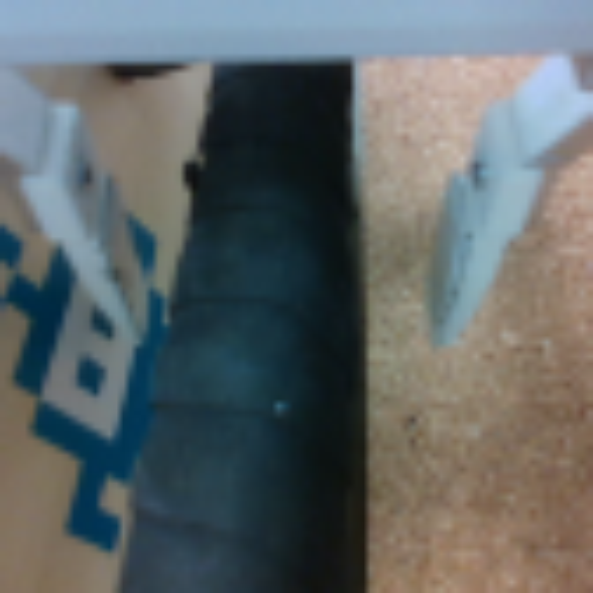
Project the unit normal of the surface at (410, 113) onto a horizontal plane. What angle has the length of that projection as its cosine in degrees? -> 90°
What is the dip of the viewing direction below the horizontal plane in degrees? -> 45°
